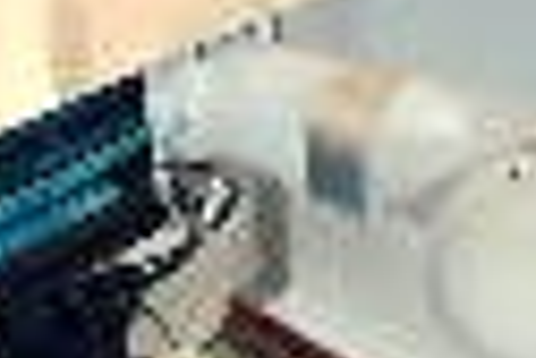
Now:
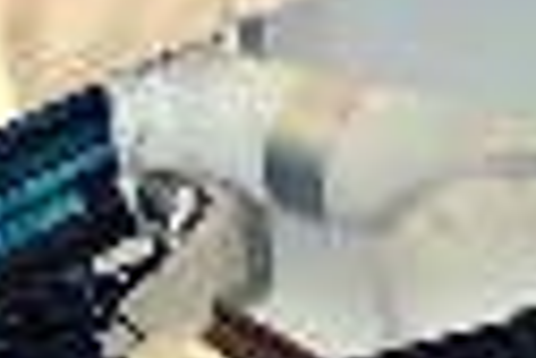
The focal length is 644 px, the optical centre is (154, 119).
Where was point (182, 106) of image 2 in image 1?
[218, 97]
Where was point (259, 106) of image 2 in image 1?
[295, 96]
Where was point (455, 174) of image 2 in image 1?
[490, 163]
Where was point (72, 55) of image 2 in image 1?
[110, 45]
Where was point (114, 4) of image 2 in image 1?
out of view
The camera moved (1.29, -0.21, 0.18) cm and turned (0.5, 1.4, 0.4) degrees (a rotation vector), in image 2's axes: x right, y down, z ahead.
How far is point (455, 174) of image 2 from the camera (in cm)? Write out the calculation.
Match in image 1: (490, 163)
Lens distortion: too large to triangulate
Estimated depth ≈ 30.9 cm
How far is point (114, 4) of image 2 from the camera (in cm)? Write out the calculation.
Match in image 1: out of view, so can't triangulate
Estimated depth ≈ 37.9 cm
